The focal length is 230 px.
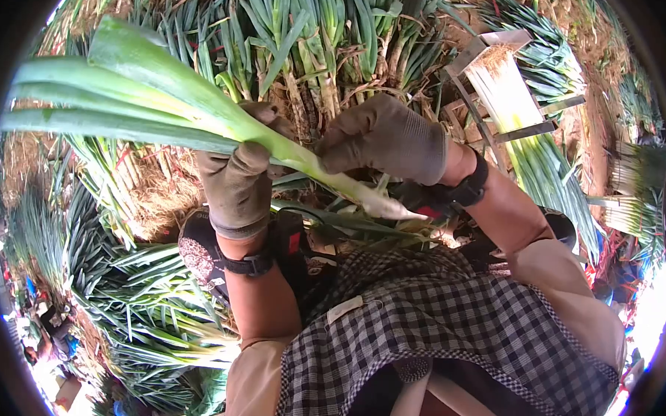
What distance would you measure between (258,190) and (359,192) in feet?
0.376

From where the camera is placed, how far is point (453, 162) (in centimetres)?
18.5

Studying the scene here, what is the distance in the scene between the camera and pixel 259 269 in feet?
0.808

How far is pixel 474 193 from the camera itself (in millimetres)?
205

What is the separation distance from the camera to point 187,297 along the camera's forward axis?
72.9cm

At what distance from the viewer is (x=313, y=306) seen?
0.359 meters

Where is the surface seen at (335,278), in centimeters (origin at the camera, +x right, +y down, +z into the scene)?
(0.5, 12.4, 39.1)

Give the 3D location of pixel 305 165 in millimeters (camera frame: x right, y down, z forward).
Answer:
(-23, -36, 188)

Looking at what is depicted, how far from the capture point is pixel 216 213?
0.619 ft

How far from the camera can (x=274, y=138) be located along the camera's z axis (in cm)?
15.8

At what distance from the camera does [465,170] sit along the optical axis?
7.44 inches

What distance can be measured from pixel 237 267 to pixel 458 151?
0.264m

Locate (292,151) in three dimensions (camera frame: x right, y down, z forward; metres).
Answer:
(-0.032, -0.045, 0.174)

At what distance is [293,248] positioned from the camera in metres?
0.290
